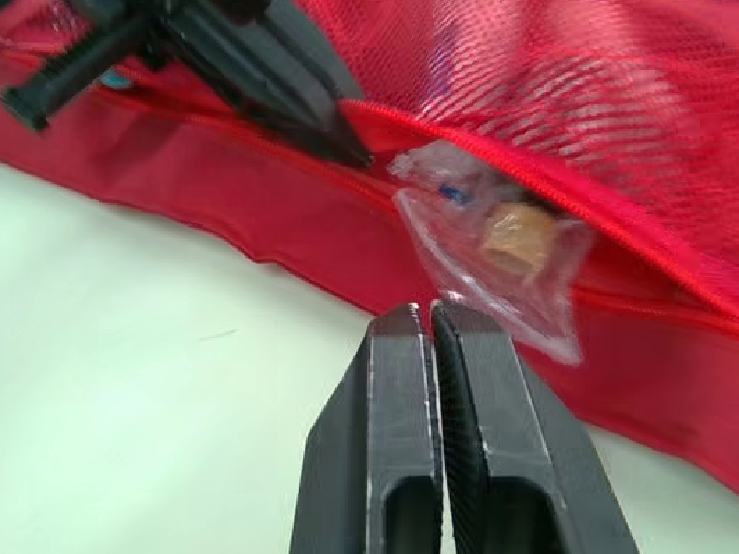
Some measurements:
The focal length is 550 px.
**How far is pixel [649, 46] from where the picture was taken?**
approximately 0.181 m

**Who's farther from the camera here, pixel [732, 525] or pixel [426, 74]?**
pixel [426, 74]

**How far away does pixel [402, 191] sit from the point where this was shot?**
approximately 0.170 m

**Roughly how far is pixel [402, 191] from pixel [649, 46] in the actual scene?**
approximately 0.096 m

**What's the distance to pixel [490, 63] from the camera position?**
approximately 0.180 m

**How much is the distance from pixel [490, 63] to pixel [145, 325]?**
approximately 0.138 m

